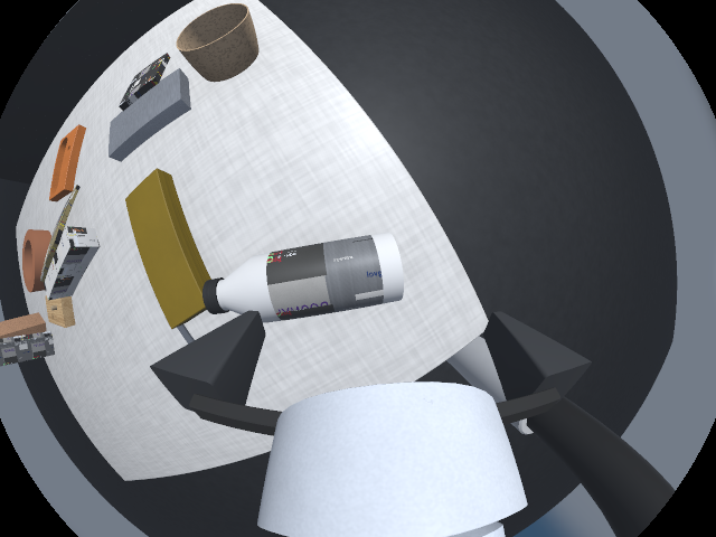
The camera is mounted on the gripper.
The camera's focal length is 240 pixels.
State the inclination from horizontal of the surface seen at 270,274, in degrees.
roughly 24 deg
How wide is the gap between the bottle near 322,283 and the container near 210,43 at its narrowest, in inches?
roughly 9 in
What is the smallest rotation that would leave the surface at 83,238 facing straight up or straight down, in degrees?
roughly 90 deg
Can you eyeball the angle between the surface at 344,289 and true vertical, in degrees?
roughly 74 deg
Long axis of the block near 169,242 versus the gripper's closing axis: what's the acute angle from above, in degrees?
roughly 61 deg
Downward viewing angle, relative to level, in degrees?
roughly 84 deg
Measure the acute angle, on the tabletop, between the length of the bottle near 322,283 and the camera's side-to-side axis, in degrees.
roughly 9 deg
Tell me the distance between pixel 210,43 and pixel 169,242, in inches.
roughly 8 in
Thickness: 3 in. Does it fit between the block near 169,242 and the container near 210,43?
yes
